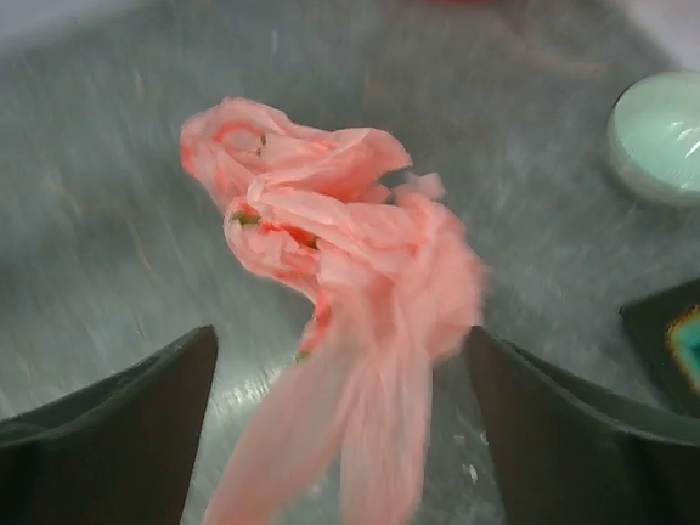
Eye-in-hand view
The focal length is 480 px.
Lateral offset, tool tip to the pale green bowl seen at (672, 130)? That's 10.4 inches to the right.
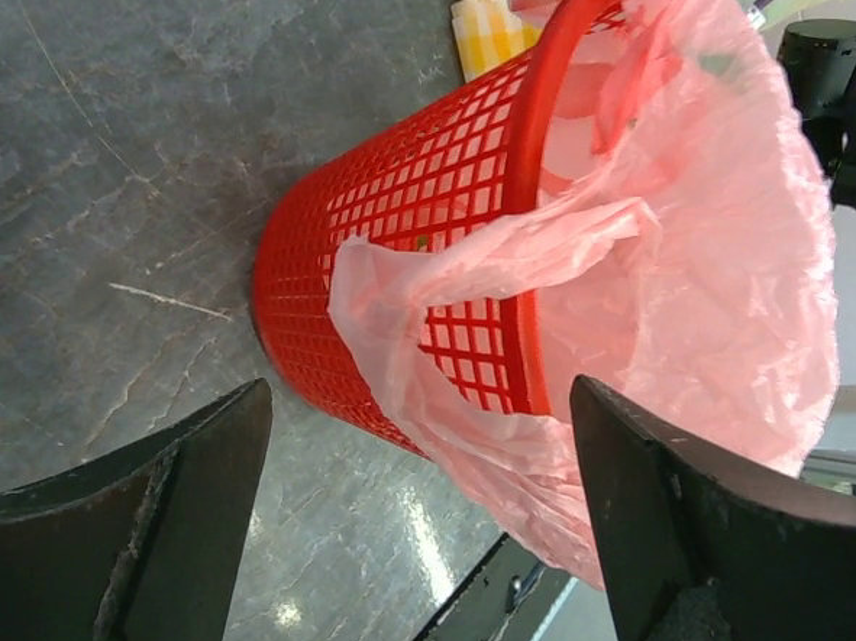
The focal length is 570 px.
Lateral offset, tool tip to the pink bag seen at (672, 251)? That's 3.3 inches to the right.
